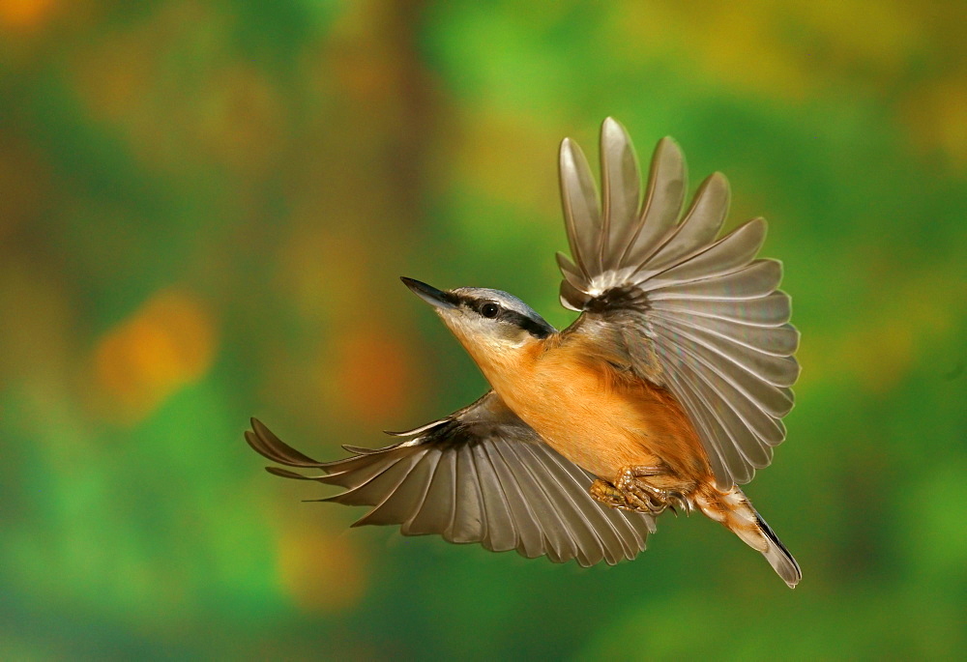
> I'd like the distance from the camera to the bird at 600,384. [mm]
It's 395mm away.
